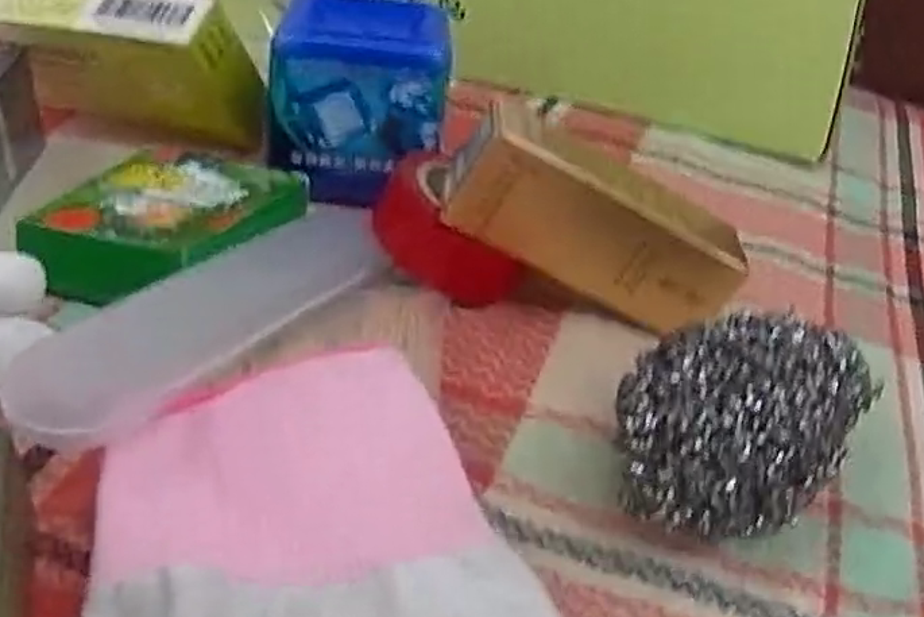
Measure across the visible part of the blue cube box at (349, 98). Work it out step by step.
True span ≈ 5.2 cm
Endpoints: (269, 91), (444, 107)
Span in the image = √((444 - 269)² + (107 - 91)²) = 176 px
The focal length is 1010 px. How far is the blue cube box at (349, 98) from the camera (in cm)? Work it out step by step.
Depth = focal length · true span / span in the image = 1010 · 5.2 / 176 = 29.8 cm
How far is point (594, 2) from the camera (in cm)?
35.6
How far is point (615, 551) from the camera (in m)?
0.202
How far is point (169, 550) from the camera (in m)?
0.176
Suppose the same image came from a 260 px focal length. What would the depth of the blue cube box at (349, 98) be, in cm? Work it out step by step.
Depth = focal length · true span / span in the image = 260 · 5.2 / 176 = 7.7 cm
